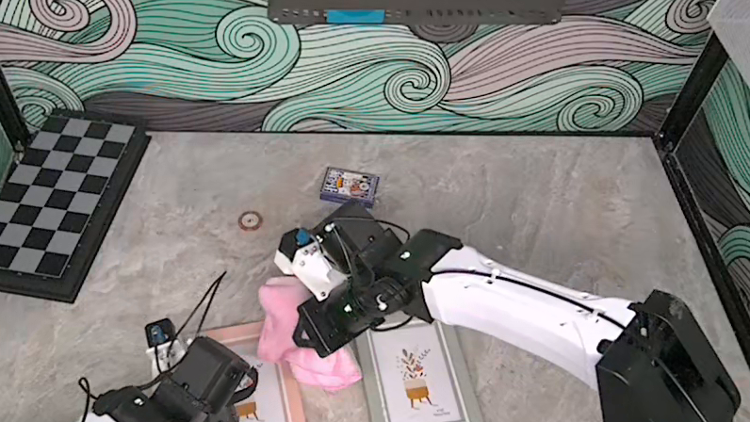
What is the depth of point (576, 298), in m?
0.55
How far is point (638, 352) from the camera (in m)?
0.49
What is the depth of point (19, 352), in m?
0.96
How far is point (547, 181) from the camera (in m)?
1.18
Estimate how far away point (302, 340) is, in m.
0.86
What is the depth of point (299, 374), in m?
0.85
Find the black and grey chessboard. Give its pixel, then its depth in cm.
(40, 236), 104.6 cm
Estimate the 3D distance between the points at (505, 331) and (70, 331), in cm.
65.8
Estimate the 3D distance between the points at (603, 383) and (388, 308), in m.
0.21
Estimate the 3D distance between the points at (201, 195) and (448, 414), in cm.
53.4
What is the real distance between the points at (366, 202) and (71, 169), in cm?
49.9
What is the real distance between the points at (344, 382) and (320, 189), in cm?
38.2
